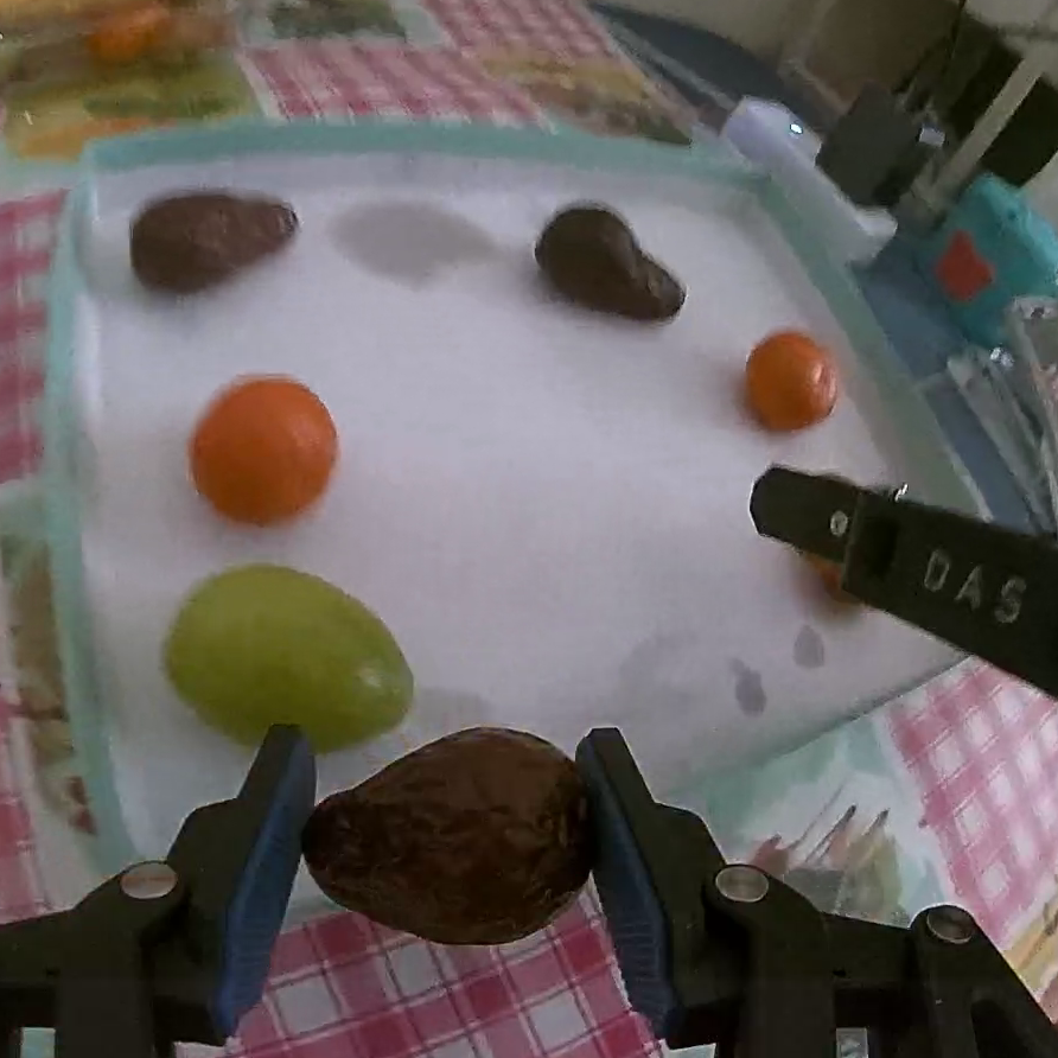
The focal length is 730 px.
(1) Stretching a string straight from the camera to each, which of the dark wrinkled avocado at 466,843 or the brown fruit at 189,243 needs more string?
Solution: the brown fruit
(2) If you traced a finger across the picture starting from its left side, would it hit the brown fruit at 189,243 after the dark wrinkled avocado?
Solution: no
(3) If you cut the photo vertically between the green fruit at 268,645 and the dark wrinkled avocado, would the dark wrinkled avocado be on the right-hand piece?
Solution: yes
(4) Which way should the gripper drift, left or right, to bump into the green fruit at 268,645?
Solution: left
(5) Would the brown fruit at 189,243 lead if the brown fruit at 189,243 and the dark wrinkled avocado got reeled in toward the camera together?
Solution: no
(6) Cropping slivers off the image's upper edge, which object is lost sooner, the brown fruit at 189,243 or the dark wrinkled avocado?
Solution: the brown fruit
